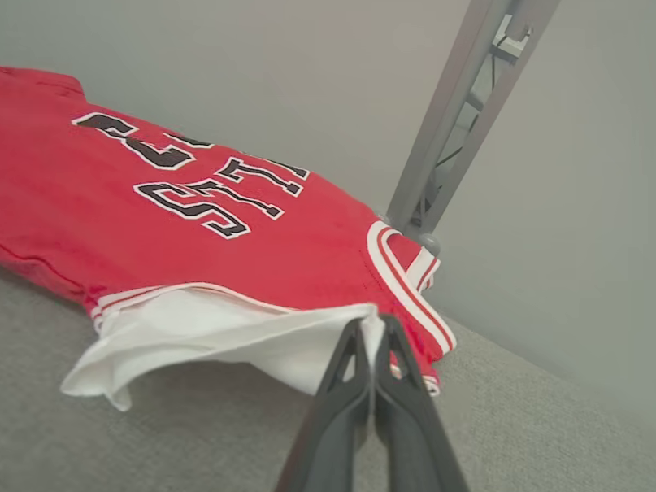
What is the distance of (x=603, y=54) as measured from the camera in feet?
1.153

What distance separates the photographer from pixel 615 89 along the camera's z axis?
1.173 feet

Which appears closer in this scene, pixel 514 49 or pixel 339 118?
pixel 514 49

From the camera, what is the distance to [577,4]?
34.6 cm

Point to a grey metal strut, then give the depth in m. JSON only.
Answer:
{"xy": [464, 106], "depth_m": 0.433}

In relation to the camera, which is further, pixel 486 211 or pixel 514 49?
pixel 486 211

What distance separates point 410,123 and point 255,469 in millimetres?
397

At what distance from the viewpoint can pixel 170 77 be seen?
58.9 cm

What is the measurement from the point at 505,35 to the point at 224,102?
13.89 inches

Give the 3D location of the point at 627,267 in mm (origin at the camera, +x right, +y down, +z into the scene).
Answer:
(340, 23, 423)

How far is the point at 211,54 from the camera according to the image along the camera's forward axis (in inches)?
21.19

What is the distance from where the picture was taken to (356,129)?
0.498m

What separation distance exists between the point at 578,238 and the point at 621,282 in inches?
2.97

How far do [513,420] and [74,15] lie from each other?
73.1 cm

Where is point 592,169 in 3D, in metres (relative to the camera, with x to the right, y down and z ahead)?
(0.272, -0.080, 0.398)

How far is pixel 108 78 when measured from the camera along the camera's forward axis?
2.115ft

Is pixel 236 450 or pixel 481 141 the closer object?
pixel 236 450

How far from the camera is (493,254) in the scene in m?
0.503
